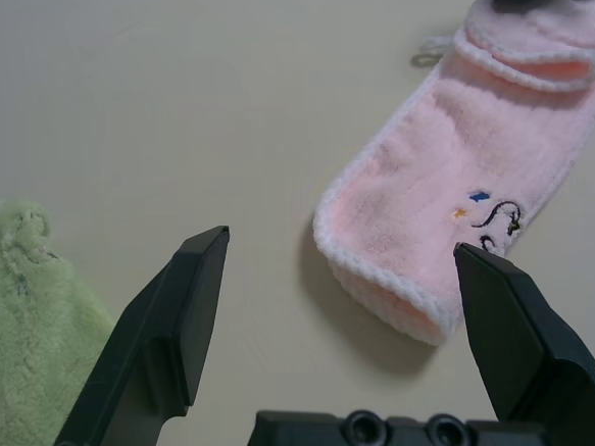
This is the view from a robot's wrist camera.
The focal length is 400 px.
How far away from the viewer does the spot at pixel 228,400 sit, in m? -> 0.209m
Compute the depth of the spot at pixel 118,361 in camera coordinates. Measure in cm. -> 7.1cm
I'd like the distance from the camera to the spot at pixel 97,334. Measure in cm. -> 21.8cm
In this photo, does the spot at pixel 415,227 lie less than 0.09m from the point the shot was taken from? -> no
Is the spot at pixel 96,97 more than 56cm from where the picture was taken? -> no
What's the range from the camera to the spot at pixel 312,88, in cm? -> 29.5cm
